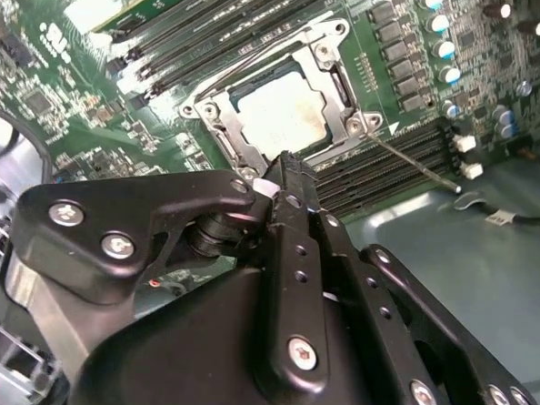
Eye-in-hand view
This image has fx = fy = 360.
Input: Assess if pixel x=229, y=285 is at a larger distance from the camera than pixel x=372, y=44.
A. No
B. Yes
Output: A.
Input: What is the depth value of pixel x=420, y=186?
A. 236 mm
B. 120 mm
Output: A.
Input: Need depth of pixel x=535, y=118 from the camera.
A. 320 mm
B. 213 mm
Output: B.
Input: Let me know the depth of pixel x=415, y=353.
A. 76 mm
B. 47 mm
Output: A.
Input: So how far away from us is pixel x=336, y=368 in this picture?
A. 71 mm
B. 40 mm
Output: A.
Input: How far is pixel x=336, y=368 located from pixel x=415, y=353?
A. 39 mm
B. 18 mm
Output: B.
